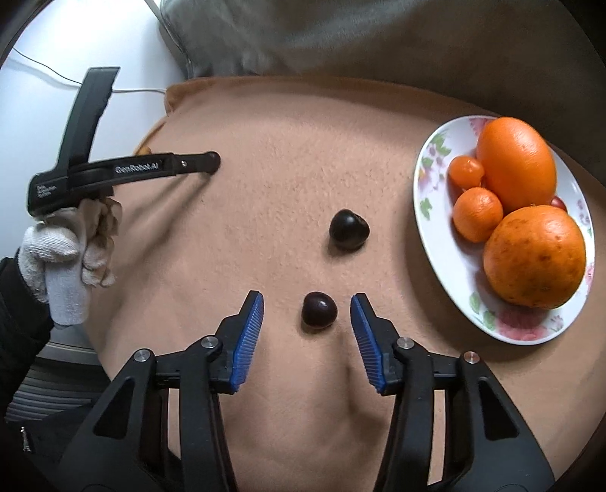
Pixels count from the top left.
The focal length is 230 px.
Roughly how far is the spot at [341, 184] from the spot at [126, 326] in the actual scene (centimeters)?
27.2
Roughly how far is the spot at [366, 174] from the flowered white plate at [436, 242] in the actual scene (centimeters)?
8.4
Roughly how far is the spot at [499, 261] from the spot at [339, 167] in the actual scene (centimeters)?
14.2
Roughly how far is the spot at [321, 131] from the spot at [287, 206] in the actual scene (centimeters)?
8.5
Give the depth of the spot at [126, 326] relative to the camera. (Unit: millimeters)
193
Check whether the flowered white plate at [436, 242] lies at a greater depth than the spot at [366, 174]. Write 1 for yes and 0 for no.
0
